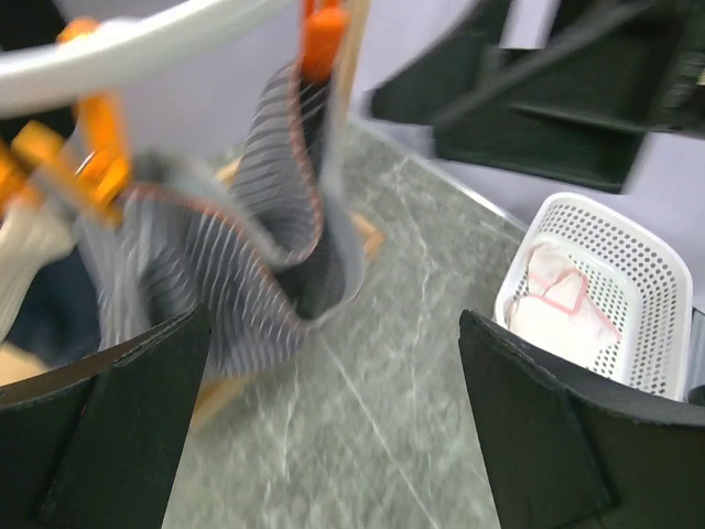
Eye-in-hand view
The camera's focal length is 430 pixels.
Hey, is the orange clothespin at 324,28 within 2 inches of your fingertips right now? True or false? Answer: False.
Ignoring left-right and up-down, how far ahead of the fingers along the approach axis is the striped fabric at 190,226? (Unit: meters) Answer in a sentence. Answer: The gripper's remaining advance to be level with the striped fabric at 190,226 is 0.057 meters.
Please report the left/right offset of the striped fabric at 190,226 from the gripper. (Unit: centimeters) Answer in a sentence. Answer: Taken left-right from the claw, the striped fabric at 190,226 is located 6.8 centimeters left.
